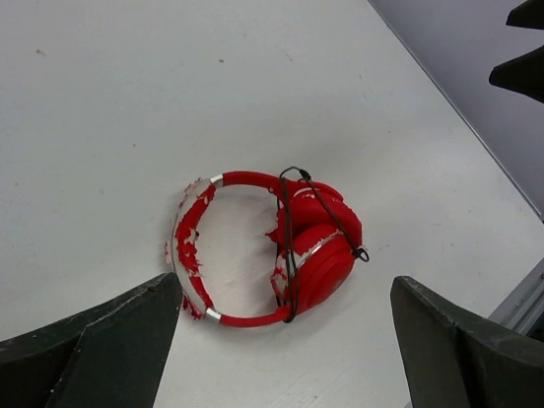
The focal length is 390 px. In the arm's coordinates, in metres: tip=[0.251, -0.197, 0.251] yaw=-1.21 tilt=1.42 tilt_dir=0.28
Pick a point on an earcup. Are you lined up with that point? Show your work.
Earcup: pixel (323, 258)
Spot straight below the gripper: (180, 380)
Offset right in the picture ≈ 0.102 m
Offset up in the picture ≈ 0.103 m
Picture right, in the arm's axes = (cos(yaw), sin(yaw)) = (cos(-1.21), sin(-1.21)) = (0.353, -0.936)
Picture up, in the arm's axes = (-sin(yaw), cos(yaw)) = (0.936, 0.353)
Move = offset right × picture right + offset up × picture up = 0.102 × (0.353, -0.936) + 0.103 × (0.936, 0.353) = (0.132, -0.059) m
New position = tip + move = (0.251, -0.197) + (0.132, -0.059) = (0.383, -0.256) m
Distance to move = √(0.132² + (-0.059)²) = 0.145 m
Lined up (within 0.02 m)? 0.145 ≥ 0.02, so no
